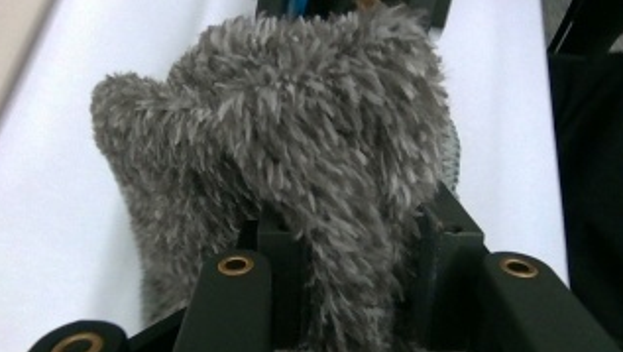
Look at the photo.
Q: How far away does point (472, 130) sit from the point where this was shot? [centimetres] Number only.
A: 22.7
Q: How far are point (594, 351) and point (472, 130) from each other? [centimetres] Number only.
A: 18.6
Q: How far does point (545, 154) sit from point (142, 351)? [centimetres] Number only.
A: 22.1
